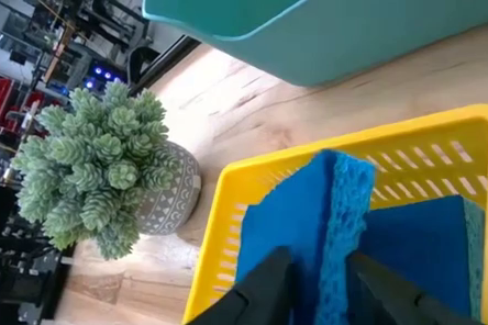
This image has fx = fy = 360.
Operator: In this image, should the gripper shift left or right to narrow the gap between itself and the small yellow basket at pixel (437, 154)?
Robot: right
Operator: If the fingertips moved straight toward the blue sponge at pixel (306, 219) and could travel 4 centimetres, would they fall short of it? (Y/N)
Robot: N
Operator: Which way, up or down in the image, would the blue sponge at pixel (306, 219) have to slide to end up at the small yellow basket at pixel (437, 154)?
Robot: up
